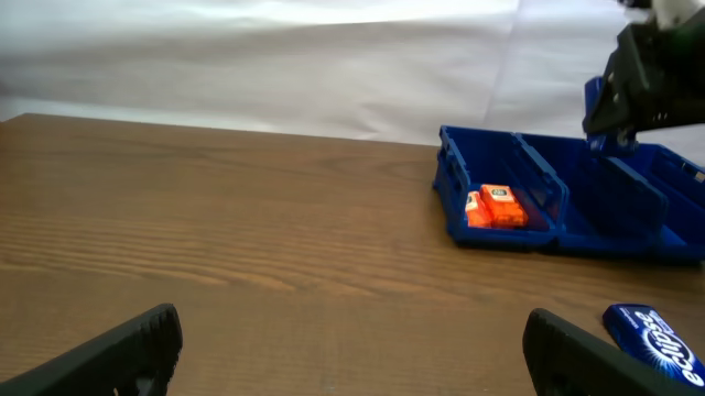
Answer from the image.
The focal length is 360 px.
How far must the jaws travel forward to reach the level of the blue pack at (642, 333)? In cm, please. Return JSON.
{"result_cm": 14.5}

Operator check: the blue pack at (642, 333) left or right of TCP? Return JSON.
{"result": "right"}

